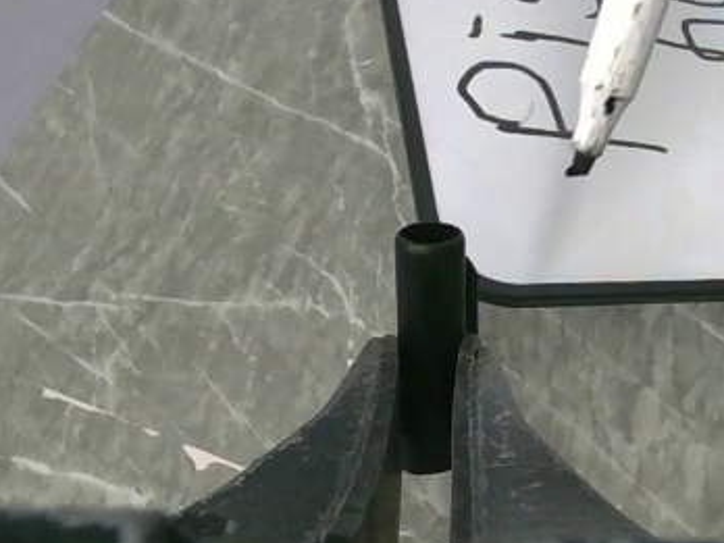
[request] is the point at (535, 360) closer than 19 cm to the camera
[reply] No.
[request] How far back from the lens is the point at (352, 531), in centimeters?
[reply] Roughly 7.6 cm.
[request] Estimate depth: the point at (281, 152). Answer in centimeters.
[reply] Roughly 56.5 cm.
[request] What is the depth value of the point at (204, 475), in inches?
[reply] Roughly 18.7 in.
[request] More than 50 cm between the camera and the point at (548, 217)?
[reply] No.
